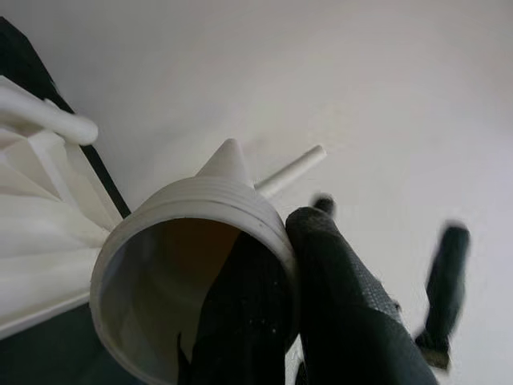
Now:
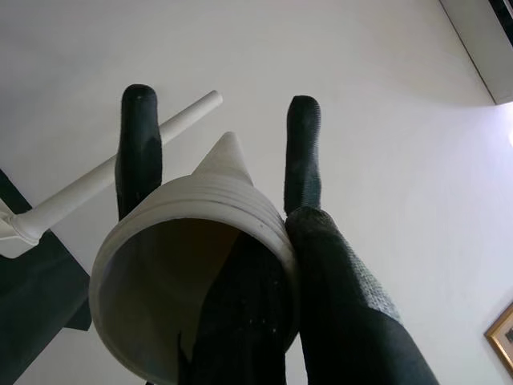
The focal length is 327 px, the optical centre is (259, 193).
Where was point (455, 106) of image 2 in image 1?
out of view
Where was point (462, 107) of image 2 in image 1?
out of view
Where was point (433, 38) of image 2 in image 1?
out of view
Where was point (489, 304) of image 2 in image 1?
out of view
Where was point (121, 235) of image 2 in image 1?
on the gripper
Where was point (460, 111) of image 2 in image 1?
out of view
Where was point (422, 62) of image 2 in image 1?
out of view
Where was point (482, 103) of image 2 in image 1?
out of view
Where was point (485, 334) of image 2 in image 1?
out of view
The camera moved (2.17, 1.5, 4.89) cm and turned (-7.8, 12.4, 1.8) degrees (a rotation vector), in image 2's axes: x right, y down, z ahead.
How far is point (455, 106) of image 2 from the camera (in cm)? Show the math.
Same point in image 1: out of view, so can't triangulate
Estimated depth ≈ 81.9 cm
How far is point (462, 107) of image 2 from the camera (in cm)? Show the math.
Same point in image 1: out of view, so can't triangulate
Estimated depth ≈ 82.2 cm
